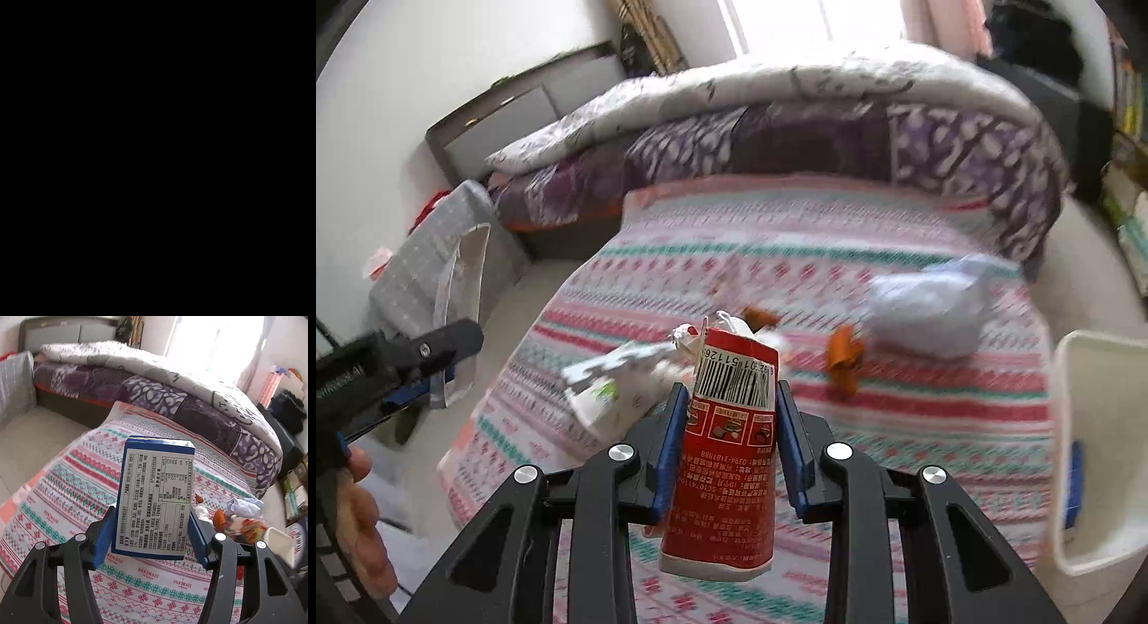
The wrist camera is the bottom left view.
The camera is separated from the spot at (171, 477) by 10.8 cm.
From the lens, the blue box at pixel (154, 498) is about 10.4 cm away.
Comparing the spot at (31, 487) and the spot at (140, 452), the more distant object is the spot at (31, 487).
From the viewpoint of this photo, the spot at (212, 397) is 52.8 cm away.
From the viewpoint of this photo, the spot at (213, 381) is 96.6 cm away.
